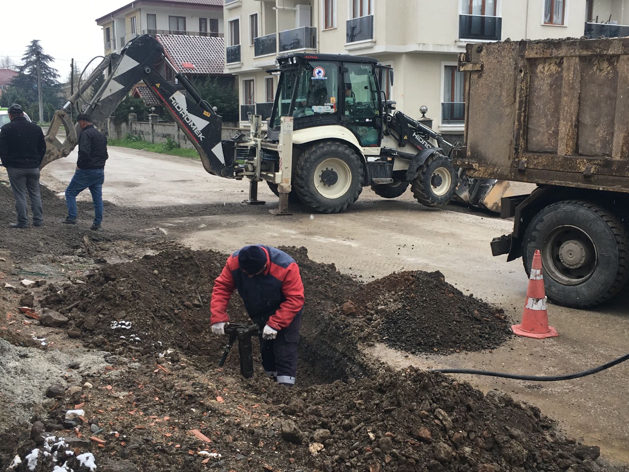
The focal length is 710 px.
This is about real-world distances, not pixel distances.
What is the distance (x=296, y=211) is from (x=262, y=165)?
1.12 m

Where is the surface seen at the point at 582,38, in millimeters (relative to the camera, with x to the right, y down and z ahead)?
(2730, -2012, 7198)

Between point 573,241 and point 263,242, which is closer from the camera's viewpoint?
point 573,241

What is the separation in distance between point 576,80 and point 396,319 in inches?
122

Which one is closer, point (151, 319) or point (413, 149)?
point (151, 319)

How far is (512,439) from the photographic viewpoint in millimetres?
4035

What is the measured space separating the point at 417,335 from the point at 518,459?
8.15 feet

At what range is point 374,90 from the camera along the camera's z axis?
1378 centimetres

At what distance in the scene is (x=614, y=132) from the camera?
6915mm

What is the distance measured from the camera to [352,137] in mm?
13681

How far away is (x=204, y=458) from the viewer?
3739 millimetres

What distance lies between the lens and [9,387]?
453cm

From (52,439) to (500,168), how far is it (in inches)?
228

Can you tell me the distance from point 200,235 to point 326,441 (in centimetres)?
789

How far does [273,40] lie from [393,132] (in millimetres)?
21178

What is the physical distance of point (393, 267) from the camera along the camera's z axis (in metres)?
9.20

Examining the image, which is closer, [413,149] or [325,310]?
[325,310]

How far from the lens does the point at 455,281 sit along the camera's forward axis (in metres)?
8.56

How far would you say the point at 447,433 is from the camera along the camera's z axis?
3963 millimetres

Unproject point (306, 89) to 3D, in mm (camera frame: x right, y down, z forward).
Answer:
(-144, -2758, 13375)

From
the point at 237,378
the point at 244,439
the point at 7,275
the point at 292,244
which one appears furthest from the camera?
the point at 292,244

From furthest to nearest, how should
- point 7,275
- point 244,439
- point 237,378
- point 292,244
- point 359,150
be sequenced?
point 359,150, point 292,244, point 7,275, point 237,378, point 244,439

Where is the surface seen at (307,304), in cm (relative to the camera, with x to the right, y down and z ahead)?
(-7, 72, 749)
